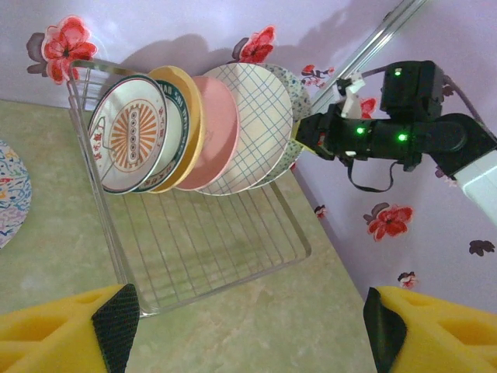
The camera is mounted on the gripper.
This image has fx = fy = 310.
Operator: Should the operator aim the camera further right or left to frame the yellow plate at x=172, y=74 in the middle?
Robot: left
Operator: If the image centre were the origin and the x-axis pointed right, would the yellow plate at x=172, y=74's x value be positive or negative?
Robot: negative
